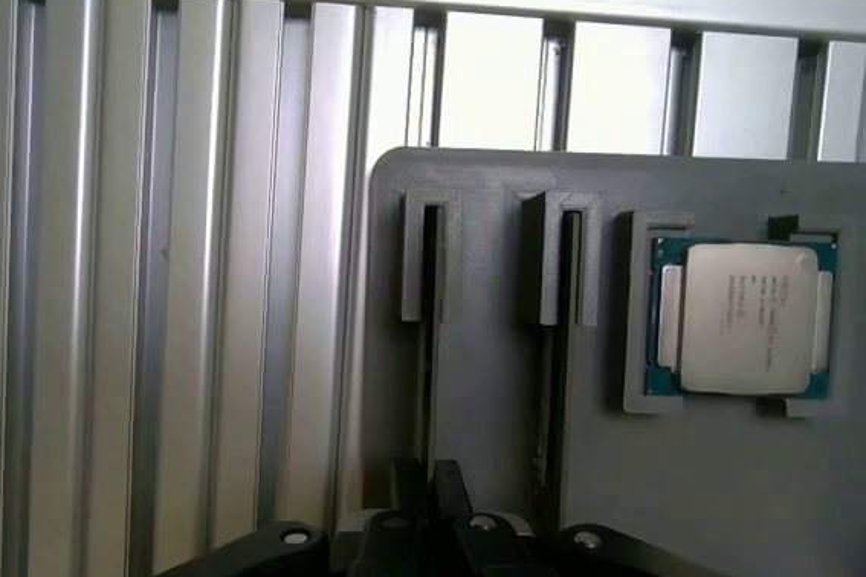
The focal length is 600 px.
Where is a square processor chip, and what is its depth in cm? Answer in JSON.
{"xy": [741, 310], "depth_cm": 16.4}
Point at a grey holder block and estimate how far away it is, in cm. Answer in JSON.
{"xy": [649, 223], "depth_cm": 16.6}
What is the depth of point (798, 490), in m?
0.18
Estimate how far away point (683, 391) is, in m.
0.17
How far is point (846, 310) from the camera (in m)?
0.17
